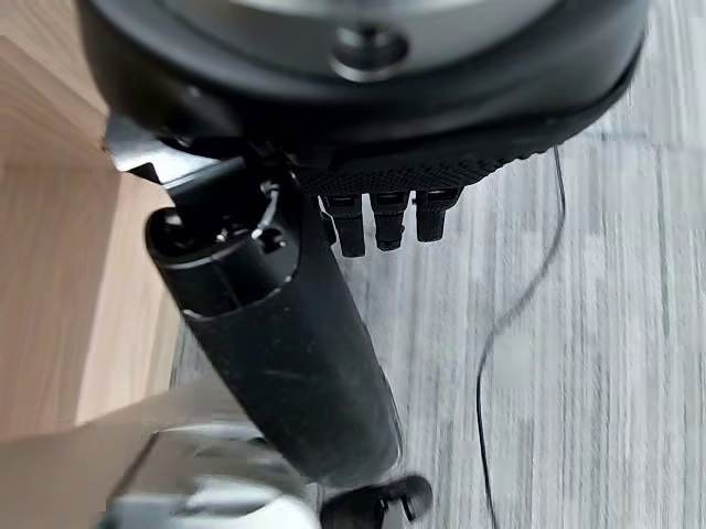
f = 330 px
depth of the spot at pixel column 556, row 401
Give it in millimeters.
About 584 mm.

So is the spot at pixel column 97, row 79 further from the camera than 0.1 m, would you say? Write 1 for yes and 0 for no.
0

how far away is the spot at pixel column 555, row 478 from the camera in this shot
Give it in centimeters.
About 56.9 cm.

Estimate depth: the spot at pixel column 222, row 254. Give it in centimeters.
About 6.0 cm.

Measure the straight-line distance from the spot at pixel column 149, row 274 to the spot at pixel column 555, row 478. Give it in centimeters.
About 77.0 cm.

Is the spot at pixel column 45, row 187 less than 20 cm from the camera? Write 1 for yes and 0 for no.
0

